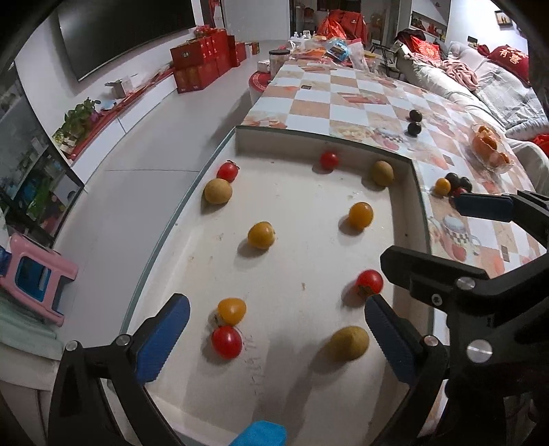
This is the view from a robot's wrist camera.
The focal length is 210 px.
To grasp the tan round fruit @ (218, 191), the gripper must open about 27 mm.
From the lens, the red tomato @ (225, 338) is about 122 mm away.
Measured from the camera, the closer of the white tray and the tan round fruit @ (218, 191) is the white tray.
